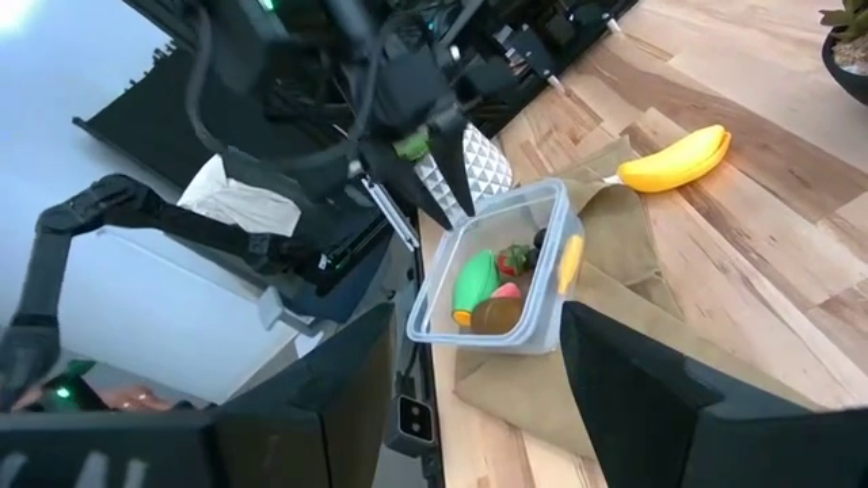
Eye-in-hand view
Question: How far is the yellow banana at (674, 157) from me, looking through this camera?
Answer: 37.9 cm.

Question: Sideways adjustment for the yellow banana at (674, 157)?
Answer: Right 18.9 cm.

